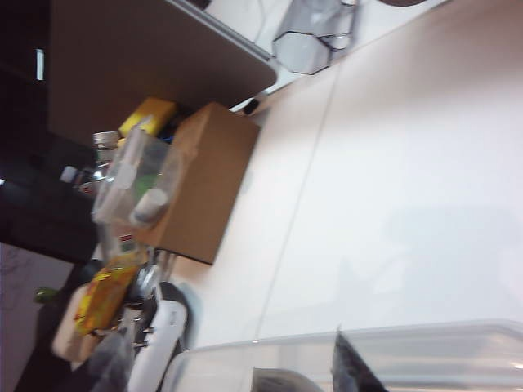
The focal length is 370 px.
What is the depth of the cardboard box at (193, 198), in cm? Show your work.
True size ≈ 23.5 cm
Endpoints: (174, 251), (226, 108)
Size in pixels = sqrt((226 - 174)^2 + (251 - 108)^2) = 152 px
Depth = focal length * true size / size in pixels = 370 * 23.5 / 152 = 57.2 cm
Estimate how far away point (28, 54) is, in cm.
277.6
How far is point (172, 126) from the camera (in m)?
0.74
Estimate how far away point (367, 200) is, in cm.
34.6
